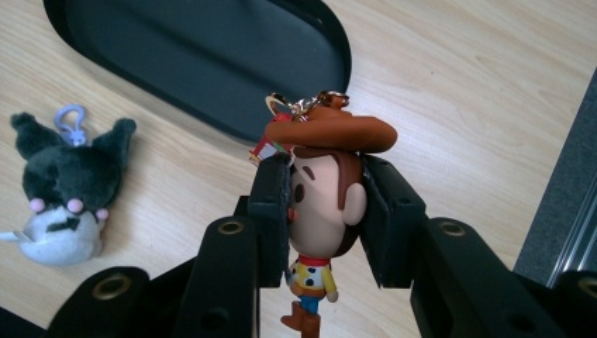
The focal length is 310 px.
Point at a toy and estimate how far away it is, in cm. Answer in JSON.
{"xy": [73, 169], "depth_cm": 24.3}
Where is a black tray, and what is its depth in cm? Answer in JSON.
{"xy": [211, 52], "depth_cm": 30.2}
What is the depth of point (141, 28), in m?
0.301
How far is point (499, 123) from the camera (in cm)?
31.3
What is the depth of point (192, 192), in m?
0.291
